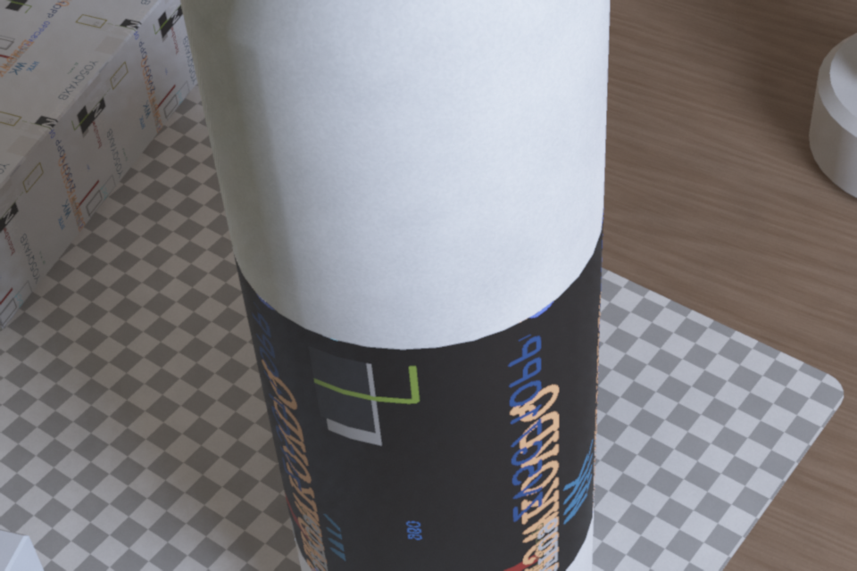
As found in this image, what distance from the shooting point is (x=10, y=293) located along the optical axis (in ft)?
1.840

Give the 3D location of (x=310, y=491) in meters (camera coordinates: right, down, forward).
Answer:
(-0.030, 0.053, 0.400)

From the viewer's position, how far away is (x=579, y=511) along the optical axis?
42.3 cm

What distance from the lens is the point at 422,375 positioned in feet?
1.137

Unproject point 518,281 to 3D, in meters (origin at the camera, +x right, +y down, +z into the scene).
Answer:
(0.019, -0.001, 0.334)

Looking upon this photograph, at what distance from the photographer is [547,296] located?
345mm

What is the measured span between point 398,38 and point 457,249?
54 millimetres

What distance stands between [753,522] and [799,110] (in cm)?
19.9

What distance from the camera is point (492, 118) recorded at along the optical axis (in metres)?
0.298

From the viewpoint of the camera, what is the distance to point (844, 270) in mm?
559

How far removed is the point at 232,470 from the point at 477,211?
22.6 cm

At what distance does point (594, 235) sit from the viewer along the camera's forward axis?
35.5cm

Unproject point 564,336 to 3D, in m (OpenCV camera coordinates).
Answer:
(0.031, 0.012, 0.361)

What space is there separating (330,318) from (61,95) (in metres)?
0.269

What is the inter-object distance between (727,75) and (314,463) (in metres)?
0.318

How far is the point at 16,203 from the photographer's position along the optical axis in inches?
21.66

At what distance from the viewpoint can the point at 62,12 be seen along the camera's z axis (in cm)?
60.5

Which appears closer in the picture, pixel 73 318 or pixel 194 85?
pixel 73 318

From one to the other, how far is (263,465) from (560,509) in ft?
0.453

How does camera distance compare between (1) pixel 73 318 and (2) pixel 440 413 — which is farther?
(1) pixel 73 318

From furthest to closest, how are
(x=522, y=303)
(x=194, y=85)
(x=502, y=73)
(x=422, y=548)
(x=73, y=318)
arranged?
(x=194, y=85) → (x=73, y=318) → (x=422, y=548) → (x=522, y=303) → (x=502, y=73)

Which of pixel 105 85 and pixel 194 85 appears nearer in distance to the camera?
pixel 105 85

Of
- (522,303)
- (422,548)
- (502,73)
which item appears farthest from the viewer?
(422,548)
